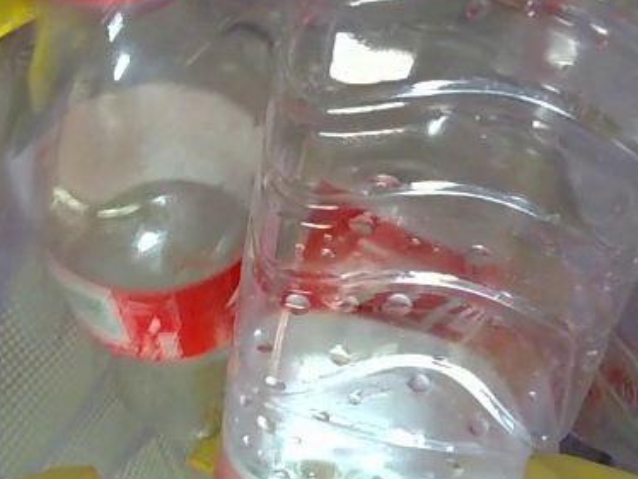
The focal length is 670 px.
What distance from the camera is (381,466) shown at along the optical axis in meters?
0.108

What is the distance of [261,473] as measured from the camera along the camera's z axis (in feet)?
0.364

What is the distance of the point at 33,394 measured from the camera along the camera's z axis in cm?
22.0

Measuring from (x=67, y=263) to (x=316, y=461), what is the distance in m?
0.077

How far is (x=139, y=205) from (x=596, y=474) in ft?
0.349

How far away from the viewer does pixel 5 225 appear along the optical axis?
8.21 inches

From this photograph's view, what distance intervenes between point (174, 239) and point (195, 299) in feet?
0.052

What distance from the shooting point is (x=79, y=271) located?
5.90 inches

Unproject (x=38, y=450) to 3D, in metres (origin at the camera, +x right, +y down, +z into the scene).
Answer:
(-0.093, 0.070, 0.217)

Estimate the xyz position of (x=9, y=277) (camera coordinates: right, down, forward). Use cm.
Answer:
(-10.1, 1.2, 21.3)

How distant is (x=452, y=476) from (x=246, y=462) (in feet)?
0.112

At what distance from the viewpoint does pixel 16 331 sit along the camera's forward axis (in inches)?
8.50

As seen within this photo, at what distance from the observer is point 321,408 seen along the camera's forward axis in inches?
4.28

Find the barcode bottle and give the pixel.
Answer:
(432, 249)

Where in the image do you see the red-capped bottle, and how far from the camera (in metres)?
(133, 213), 0.149 metres

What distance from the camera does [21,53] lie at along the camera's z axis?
0.188 metres
